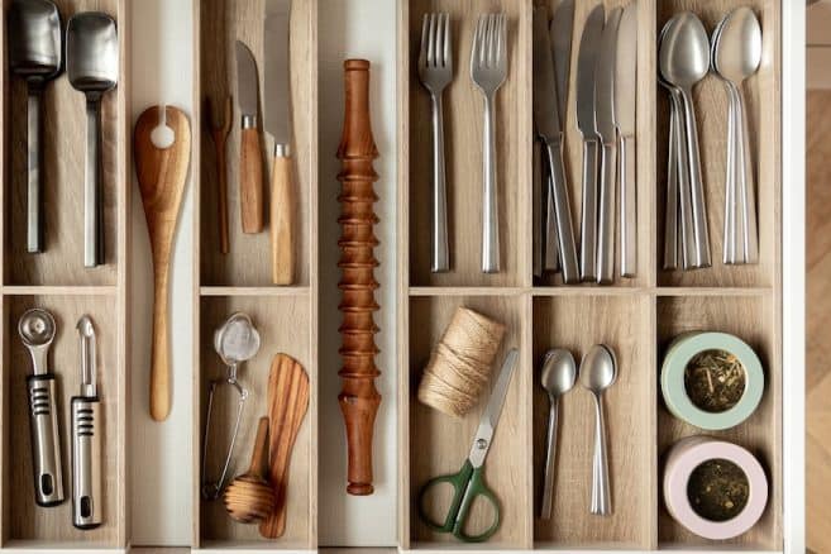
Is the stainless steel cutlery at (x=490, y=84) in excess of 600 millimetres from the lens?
Yes
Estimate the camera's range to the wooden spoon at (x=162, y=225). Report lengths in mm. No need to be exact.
1051 millimetres
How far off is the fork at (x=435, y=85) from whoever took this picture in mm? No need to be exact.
1046 millimetres
